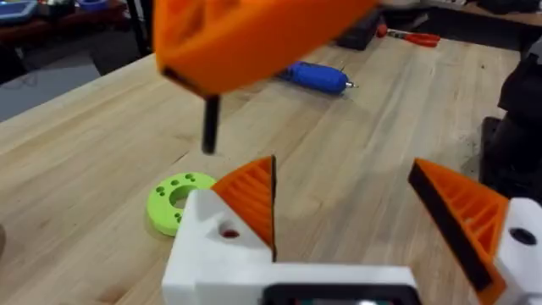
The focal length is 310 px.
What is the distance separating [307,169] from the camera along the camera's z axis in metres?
0.437

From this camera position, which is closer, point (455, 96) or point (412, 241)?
point (412, 241)

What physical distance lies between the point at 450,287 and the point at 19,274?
1.416 ft

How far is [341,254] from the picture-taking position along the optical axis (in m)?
0.333

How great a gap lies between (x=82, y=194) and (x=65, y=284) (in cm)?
12.5

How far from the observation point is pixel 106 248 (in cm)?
33.5

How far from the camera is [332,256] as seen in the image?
0.331 metres

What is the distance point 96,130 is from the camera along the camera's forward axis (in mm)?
503

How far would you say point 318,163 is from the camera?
17.52 inches

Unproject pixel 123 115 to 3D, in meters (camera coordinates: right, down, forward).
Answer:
(-0.252, -0.069, 0.535)

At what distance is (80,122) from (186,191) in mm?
269

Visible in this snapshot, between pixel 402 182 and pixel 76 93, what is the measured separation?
597 millimetres

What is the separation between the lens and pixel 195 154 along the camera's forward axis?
1.498 feet

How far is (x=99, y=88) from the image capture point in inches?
23.91

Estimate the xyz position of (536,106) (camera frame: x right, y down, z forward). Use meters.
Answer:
(0.294, -0.054, 0.338)

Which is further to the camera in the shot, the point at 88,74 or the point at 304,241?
the point at 88,74

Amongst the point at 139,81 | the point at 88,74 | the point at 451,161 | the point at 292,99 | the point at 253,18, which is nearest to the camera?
the point at 253,18

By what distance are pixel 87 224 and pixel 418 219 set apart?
391 mm

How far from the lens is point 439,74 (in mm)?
671

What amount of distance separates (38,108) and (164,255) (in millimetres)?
418

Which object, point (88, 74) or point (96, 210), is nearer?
point (96, 210)

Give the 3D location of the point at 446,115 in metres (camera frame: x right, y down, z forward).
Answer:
(0.315, -0.071, 0.546)

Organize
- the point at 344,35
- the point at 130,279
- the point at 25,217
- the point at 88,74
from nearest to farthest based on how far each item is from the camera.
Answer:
the point at 130,279
the point at 25,217
the point at 344,35
the point at 88,74
